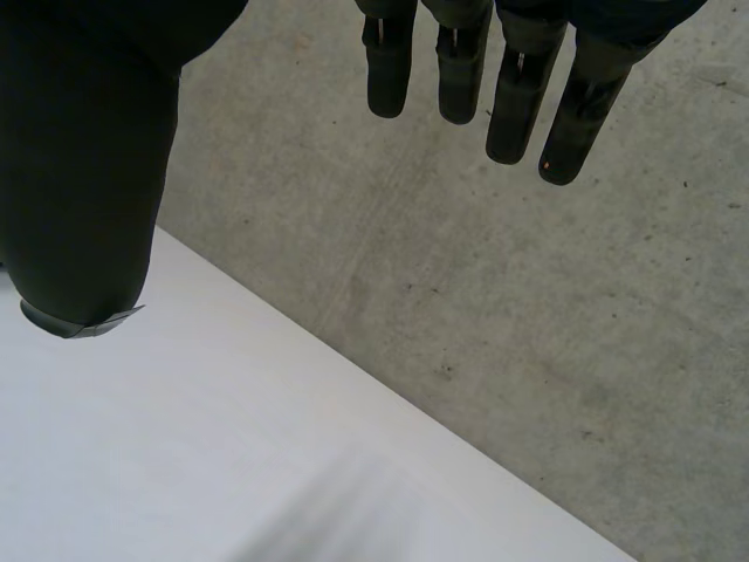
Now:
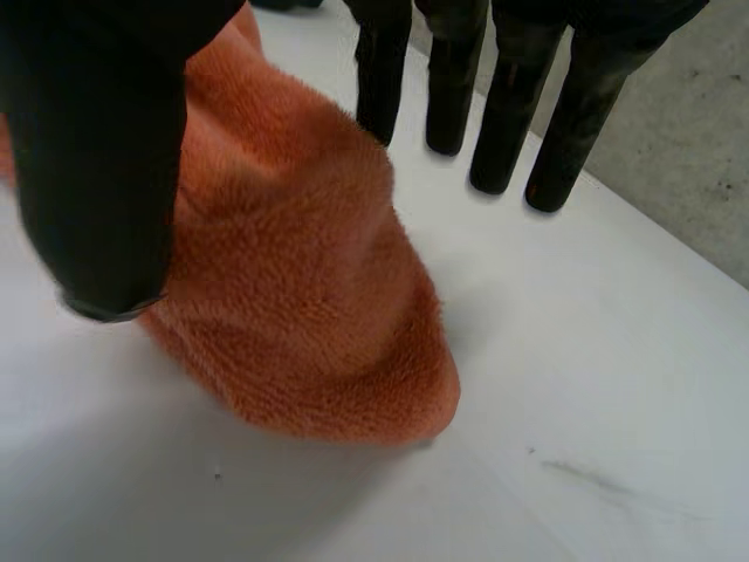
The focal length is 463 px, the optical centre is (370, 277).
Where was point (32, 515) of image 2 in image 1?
out of view
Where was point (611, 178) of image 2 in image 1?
[370, 365]
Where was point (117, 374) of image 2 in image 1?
out of view
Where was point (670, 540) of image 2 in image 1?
out of view
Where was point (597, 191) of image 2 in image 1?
[353, 382]
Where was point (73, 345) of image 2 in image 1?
out of view
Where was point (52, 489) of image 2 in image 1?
out of view
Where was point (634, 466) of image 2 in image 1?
out of view
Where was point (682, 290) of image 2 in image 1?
[400, 479]
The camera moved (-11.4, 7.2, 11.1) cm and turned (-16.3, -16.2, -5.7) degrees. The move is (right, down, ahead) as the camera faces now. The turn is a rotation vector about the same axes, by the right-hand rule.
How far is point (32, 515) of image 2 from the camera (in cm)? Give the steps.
Same point in image 1: out of view, so can't triangulate
Depth by eye: about 9.7 cm
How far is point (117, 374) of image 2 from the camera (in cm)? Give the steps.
Same point in image 1: out of view, so can't triangulate
Depth by eye: about 12.7 cm
